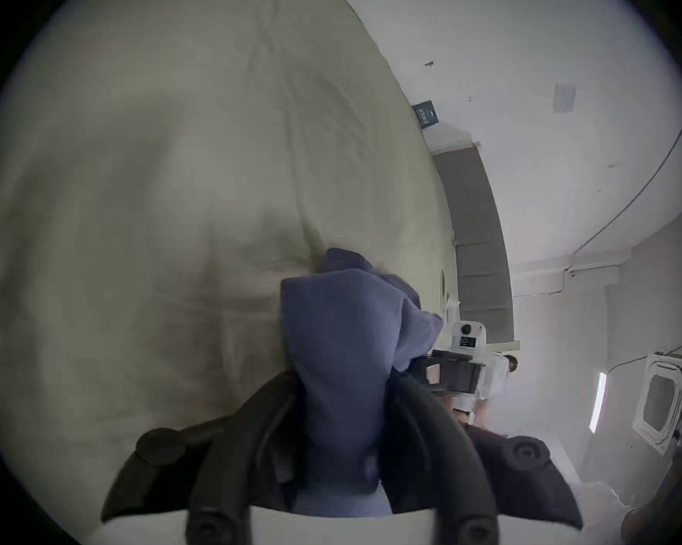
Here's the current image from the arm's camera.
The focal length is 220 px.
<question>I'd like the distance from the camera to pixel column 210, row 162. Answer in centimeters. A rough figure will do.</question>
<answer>Roughly 8 cm.</answer>
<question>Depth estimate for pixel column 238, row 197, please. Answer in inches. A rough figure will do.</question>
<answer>Depth: 4 in.</answer>
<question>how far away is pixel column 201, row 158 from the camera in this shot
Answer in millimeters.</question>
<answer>I'd say 71 mm.</answer>
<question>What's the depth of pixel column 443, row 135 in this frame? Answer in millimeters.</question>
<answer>About 1096 mm from the camera.</answer>
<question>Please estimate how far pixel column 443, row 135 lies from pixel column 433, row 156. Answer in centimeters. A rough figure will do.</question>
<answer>About 16 cm apart.</answer>
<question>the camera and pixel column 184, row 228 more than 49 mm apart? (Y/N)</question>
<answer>Y</answer>
